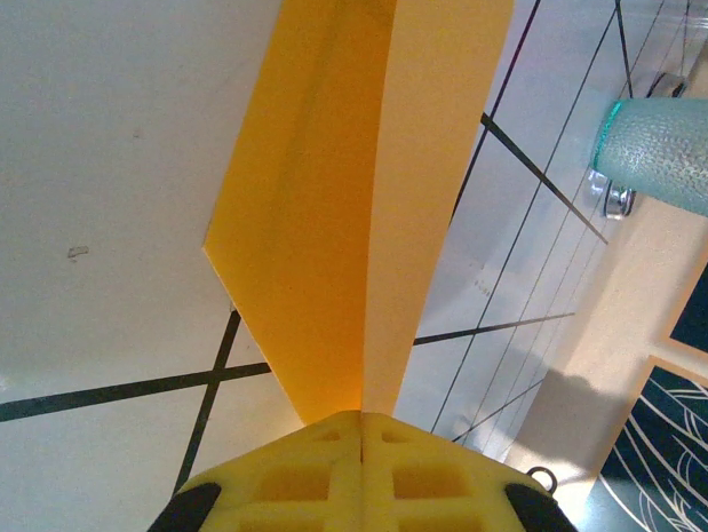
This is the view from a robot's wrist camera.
| greater camera distance (the surface at <295, 309>, the surface at <383, 435>) | The surface at <295, 309> |
| range to the surface at <388, 136> | 121mm |
| direct distance the surface at <630, 481>–the surface at <383, 435> | 708mm |
| the surface at <61, 493> camera range | 95mm |
| the surface at <395, 490> depth (from camera) | 69mm |
| the surface at <198, 357> camera distance | 110mm |
